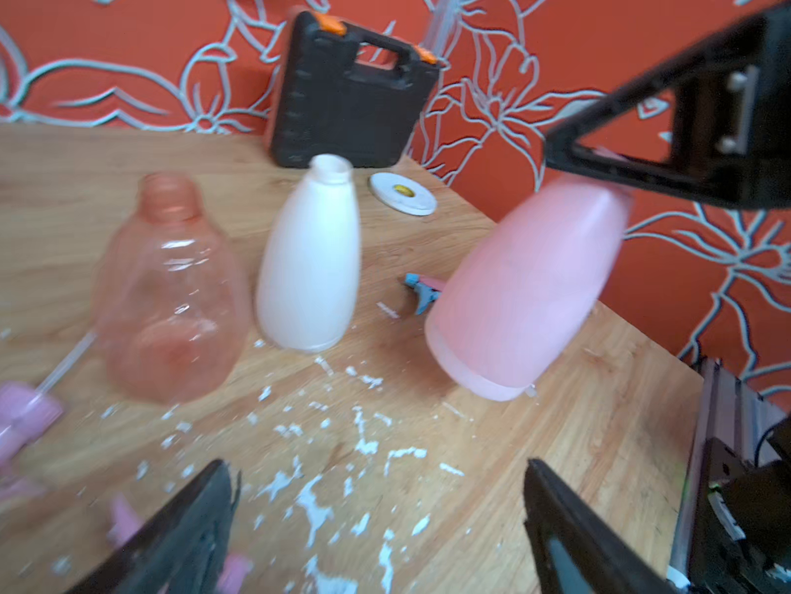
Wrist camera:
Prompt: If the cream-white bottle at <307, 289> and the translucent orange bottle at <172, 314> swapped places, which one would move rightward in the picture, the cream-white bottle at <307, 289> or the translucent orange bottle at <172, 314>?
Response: The translucent orange bottle

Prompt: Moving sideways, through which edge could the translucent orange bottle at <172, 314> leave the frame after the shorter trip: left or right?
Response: Left

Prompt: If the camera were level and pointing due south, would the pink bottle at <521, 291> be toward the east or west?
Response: West

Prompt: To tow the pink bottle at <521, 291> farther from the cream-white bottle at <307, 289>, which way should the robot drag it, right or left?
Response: Right

